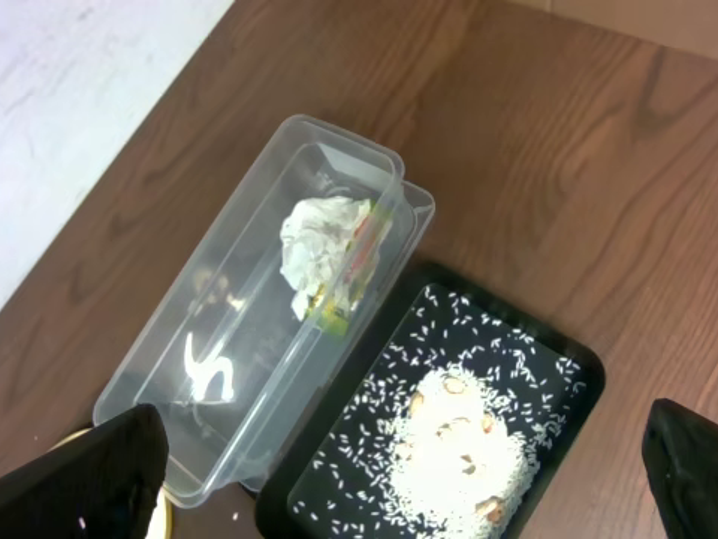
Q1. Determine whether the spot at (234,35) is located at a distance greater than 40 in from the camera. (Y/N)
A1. N

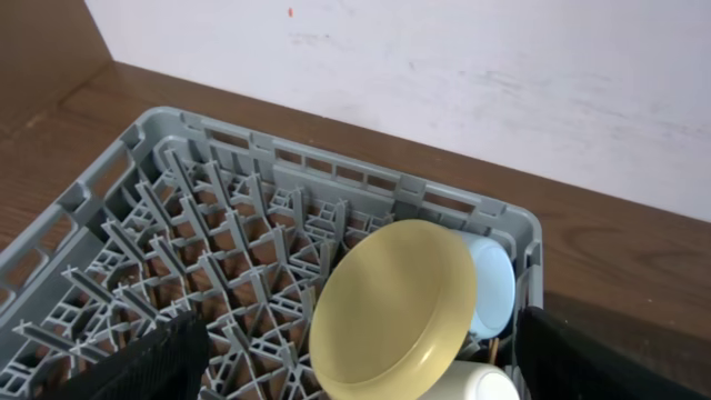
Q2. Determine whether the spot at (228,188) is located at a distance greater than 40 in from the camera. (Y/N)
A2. N

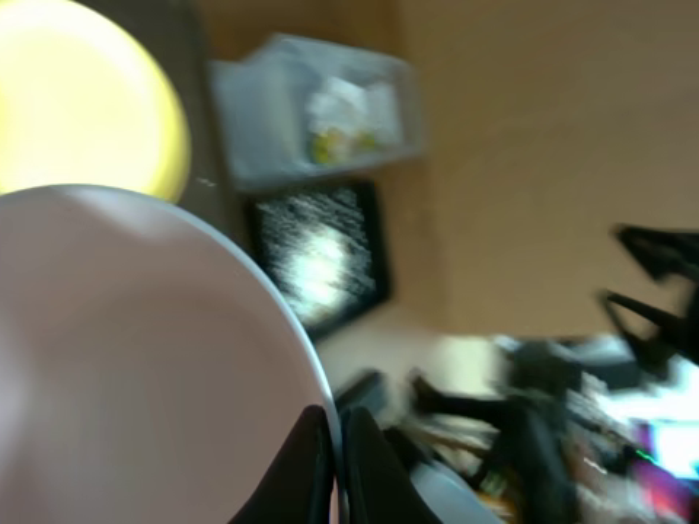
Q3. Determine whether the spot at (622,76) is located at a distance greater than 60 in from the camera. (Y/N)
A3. N

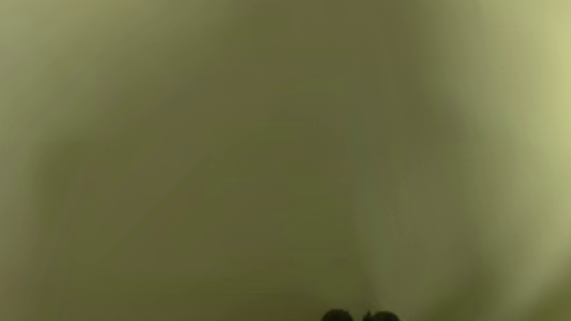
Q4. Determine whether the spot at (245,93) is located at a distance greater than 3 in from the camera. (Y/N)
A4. Y

